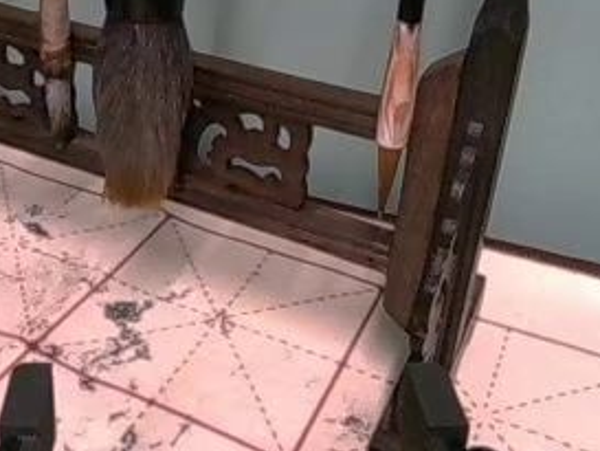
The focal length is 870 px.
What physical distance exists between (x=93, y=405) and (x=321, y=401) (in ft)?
0.252

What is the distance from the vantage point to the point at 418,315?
0.261 m

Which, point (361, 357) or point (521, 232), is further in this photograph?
point (521, 232)

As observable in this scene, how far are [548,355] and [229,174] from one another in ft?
0.443

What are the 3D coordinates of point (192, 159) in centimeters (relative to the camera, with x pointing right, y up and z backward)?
(-3.7, 2.3, -29.5)

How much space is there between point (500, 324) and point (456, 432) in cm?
19.7

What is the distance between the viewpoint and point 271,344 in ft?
1.063

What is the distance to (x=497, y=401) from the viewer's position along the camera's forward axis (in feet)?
1.022

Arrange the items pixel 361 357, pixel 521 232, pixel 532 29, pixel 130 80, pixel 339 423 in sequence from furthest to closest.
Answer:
pixel 521 232 > pixel 532 29 > pixel 361 357 > pixel 339 423 > pixel 130 80

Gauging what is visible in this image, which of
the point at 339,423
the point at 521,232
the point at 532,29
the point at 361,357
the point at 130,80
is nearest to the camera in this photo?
the point at 130,80

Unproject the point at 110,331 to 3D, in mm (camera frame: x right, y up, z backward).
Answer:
(-70, -39, -322)

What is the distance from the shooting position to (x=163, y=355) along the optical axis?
31.4cm

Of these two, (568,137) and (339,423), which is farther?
(568,137)

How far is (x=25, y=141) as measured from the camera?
1.059 ft

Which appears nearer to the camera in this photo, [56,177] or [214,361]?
[214,361]

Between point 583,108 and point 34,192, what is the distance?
0.787ft

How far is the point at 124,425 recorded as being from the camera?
0.286 m

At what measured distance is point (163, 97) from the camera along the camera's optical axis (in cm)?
26.1

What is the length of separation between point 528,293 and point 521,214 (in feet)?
0.140

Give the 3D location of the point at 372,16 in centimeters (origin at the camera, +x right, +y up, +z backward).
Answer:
(3.1, 8.9, -36.6)

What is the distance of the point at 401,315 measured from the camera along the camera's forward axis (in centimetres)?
28.2

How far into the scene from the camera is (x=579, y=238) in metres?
0.388

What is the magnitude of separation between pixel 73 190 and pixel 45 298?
0.259ft
